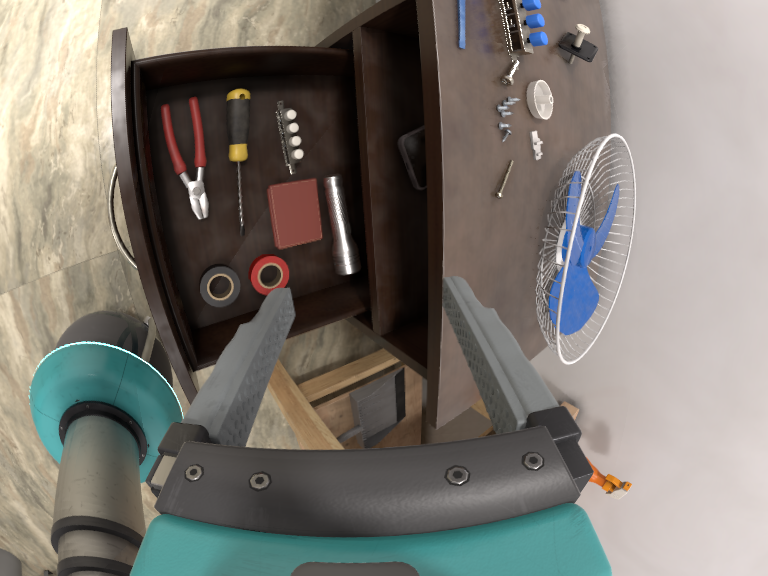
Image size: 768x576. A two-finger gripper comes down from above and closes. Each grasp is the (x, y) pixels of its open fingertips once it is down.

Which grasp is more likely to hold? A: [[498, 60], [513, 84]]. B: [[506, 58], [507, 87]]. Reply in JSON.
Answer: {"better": "A", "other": "slips"}

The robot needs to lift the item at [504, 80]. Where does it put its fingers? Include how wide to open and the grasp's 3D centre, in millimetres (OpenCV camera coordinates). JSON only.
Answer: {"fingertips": [[502, 60], [516, 81]], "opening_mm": 29, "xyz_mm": [122, -211, 250]}

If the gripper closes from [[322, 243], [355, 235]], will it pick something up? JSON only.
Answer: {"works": true}

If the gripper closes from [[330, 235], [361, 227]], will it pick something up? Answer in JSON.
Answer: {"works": false, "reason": "blocked"}

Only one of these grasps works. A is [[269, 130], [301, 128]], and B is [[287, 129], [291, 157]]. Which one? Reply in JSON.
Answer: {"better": "A", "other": "too_narrow"}

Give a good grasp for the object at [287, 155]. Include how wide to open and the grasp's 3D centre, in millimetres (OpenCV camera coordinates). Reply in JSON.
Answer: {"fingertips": [[275, 139], [299, 134]], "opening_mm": 39, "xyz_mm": [-143, -225, 431]}

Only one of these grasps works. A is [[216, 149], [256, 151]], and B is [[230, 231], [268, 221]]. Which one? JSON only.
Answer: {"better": "A", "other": "off_balance"}

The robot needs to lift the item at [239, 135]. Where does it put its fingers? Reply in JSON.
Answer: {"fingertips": [[217, 144], [256, 139]]}

